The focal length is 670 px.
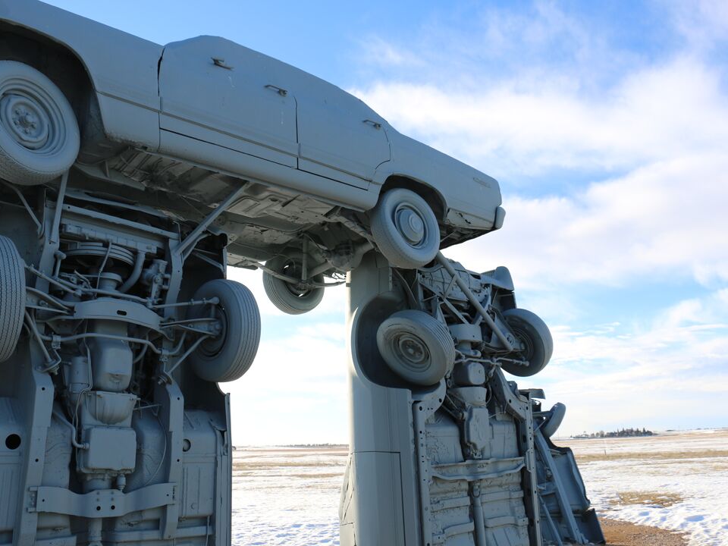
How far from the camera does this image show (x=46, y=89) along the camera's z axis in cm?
576

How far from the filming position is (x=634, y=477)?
2560cm

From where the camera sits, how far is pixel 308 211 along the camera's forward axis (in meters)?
8.10

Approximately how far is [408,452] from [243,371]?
2.83m

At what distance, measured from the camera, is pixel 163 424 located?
6.33 m

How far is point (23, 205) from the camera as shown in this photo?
20.3 ft

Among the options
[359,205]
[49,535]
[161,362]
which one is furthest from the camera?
[359,205]

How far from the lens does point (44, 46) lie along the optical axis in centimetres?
610

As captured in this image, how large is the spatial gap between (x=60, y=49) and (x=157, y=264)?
2.11 m

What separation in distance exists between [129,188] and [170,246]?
2.78 ft

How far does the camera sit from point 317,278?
34.6ft

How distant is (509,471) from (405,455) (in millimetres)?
2159

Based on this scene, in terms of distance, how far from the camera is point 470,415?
9.46 m

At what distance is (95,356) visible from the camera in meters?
5.93

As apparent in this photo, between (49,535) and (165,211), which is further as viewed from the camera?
(165,211)

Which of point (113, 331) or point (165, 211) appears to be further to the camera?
point (165, 211)

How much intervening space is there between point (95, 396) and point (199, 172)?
7.89 ft

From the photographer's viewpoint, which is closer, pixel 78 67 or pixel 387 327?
pixel 78 67

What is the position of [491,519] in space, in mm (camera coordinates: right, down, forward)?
(1793, 3452, 9422)

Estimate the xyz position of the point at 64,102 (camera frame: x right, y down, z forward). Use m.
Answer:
(-2.60, -1.48, 5.89)

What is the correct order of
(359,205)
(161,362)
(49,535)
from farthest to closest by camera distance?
(359,205) > (161,362) > (49,535)

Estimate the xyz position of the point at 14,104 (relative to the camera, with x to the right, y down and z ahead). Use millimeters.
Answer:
(-2863, -1381, 5551)

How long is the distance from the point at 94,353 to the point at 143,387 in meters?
0.85
